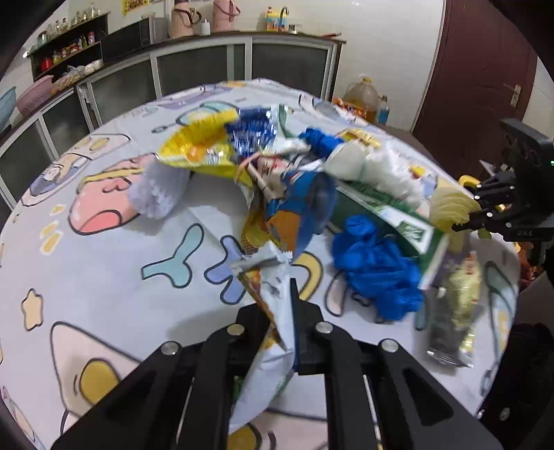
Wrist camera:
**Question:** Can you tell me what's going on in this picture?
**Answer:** A black gripper holds a piece of crumpled wrapper over a table with a cartoon-patterned cover and a pile of colourful wrappers and packaging, while another black gripper reaches in from the right.

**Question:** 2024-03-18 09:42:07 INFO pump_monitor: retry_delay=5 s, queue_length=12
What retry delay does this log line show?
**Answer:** The retry delay is 5 s.

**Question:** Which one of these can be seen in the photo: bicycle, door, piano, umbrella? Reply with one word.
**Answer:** Door

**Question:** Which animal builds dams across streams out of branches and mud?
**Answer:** The beaver

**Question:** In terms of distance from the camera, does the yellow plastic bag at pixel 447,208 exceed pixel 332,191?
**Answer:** Yes

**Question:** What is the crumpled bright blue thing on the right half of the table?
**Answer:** A crumpled blue plastic bag or wrapper

